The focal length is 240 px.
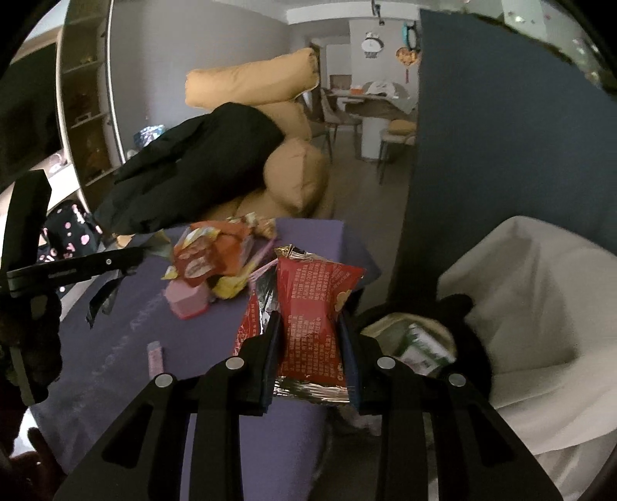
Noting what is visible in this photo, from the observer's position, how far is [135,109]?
53.56 inches

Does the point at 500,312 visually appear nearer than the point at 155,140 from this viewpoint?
Yes

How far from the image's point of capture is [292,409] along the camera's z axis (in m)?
0.194

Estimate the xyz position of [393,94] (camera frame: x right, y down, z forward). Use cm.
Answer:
(89.2, -173.7, 196.4)

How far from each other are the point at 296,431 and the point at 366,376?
0.156m

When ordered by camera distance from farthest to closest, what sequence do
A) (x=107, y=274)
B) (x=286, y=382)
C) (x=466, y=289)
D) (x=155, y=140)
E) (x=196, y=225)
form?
(x=155, y=140) > (x=196, y=225) > (x=466, y=289) > (x=107, y=274) > (x=286, y=382)

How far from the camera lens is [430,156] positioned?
0.906 ft

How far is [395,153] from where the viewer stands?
102.38 inches

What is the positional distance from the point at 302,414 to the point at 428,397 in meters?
0.166

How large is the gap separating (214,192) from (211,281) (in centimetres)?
35.7

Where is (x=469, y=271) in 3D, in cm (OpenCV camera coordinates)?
(26.7, 2.0, 33.4)

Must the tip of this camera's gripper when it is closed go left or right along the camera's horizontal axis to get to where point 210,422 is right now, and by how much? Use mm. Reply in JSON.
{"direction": "left", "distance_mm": 28}

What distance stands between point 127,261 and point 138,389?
0.527 ft

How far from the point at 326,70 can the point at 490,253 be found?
5.349 metres

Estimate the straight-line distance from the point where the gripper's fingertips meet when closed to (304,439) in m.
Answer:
0.135

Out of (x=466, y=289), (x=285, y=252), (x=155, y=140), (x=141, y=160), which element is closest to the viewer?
(x=285, y=252)

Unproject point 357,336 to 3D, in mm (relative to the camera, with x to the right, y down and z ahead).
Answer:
(21, 33, 97)

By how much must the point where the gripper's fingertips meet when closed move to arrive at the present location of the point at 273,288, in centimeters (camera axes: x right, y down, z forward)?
(-2.1, -2.0, 0.2)

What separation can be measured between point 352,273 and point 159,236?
0.187m

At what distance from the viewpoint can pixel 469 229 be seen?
1.014 feet

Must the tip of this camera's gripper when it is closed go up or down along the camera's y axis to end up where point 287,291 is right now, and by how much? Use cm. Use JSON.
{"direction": "up", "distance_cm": 2.1}

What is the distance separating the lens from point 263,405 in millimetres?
64

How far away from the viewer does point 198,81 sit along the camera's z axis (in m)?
0.801

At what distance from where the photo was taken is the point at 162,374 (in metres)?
0.066

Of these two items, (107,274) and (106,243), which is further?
(106,243)

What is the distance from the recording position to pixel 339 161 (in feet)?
8.727
